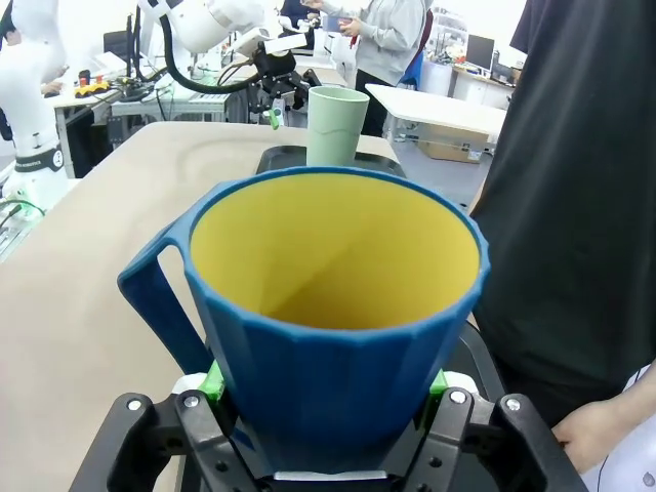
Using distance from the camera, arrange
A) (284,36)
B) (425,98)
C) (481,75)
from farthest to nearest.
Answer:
1. (481,75)
2. (425,98)
3. (284,36)

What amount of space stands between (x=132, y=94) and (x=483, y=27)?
164.62 inches

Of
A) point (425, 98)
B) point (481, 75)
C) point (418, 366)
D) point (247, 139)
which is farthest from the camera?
point (481, 75)

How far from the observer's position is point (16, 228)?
62.6cm

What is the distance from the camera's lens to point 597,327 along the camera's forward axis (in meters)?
0.309

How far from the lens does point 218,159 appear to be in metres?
0.672

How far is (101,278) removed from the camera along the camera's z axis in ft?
1.229

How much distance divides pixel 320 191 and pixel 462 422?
83mm

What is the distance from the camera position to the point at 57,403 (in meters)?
0.239

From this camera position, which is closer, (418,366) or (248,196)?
(418,366)

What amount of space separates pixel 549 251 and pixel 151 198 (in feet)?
1.806

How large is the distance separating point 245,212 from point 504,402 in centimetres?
9.6

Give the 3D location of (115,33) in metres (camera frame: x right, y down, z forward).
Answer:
(-2.565, -2.642, 3.359)

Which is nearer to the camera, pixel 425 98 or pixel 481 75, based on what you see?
pixel 425 98

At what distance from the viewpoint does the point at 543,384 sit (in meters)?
0.362

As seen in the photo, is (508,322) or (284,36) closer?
(508,322)

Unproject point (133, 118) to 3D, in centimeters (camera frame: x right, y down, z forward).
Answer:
(-103.1, -71.3, 168.3)

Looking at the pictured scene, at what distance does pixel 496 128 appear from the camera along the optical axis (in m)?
1.300

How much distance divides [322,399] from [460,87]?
183.49 inches

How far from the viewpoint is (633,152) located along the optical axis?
0.242 m

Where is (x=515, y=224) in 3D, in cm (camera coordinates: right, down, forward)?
(21.5, -3.3, 39.1)

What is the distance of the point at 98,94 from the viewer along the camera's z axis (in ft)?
5.122

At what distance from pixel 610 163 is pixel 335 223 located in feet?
0.976
